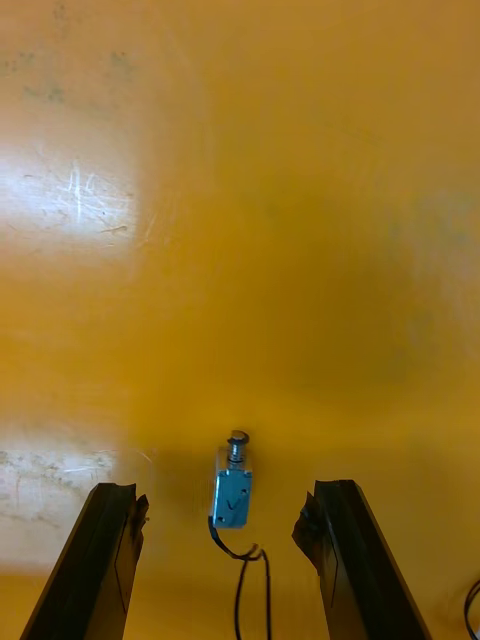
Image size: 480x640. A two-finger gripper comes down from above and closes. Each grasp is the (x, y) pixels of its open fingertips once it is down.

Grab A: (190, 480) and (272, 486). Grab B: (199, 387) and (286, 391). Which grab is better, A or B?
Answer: A

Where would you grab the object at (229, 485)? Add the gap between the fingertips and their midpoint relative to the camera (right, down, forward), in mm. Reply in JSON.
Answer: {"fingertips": [[179, 477], [283, 480]], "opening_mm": 32, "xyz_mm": [0, 52, 121]}

